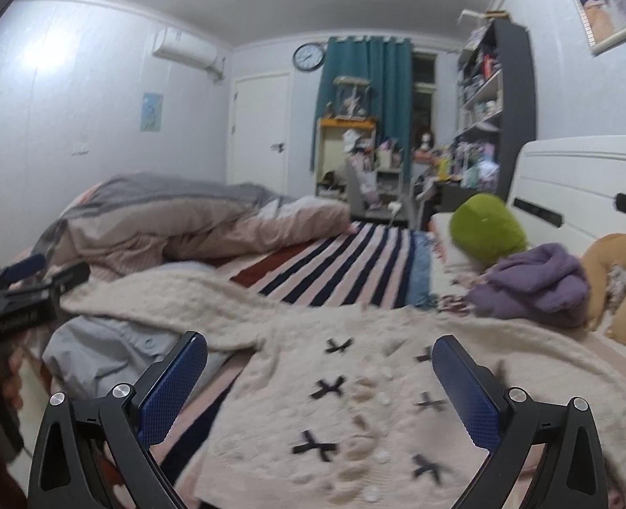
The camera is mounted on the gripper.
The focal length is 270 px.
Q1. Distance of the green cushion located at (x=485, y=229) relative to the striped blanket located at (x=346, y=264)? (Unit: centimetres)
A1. 50.2 centimetres

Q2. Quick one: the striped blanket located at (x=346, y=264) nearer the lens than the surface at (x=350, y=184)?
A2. Yes

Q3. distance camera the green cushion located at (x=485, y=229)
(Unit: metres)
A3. 0.767 metres

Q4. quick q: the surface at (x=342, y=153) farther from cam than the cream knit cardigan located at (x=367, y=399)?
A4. Yes

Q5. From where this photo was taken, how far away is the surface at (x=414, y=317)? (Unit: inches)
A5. 21.9 inches

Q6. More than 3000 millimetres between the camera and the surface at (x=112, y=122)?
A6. No

